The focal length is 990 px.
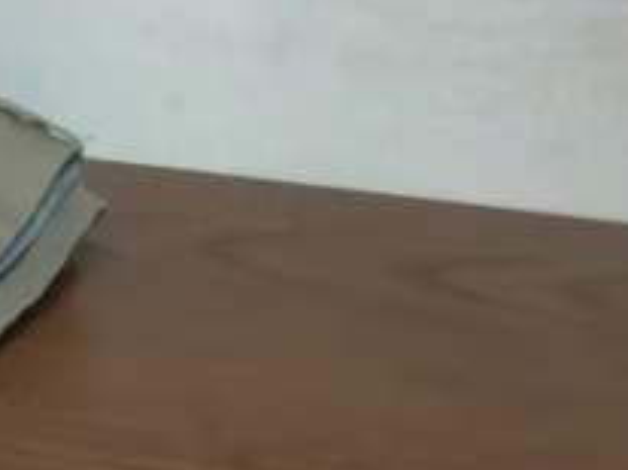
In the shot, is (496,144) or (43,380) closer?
(43,380)

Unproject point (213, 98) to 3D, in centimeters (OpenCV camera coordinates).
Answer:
(-6.2, -8.1, 59.5)

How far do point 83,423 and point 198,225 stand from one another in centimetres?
19.1

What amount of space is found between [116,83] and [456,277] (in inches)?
8.83

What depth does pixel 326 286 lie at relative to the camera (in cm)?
51.4

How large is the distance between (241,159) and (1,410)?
0.921 feet

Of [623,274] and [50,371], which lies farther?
[623,274]

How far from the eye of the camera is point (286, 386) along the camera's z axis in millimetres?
428

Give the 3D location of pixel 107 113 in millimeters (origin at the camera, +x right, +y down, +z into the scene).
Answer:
(-125, -73, 589)

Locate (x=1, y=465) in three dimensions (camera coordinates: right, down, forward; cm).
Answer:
(-11.4, 8.4, 34.1)

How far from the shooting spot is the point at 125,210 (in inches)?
21.41

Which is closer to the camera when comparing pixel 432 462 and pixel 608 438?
pixel 432 462

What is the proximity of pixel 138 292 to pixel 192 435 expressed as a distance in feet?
0.353

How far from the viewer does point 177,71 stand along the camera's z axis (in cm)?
58.4

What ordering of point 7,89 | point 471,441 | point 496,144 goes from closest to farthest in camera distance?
point 471,441, point 7,89, point 496,144

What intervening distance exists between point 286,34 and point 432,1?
0.272 ft

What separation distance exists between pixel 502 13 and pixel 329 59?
0.099 metres

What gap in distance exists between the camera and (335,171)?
2.055 ft

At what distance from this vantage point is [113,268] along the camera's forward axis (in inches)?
19.13

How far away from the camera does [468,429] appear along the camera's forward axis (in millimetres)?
427

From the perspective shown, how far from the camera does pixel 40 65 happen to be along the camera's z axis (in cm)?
57.0

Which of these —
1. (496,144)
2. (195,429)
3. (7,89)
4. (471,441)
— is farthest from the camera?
(496,144)

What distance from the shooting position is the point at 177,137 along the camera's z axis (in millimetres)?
602
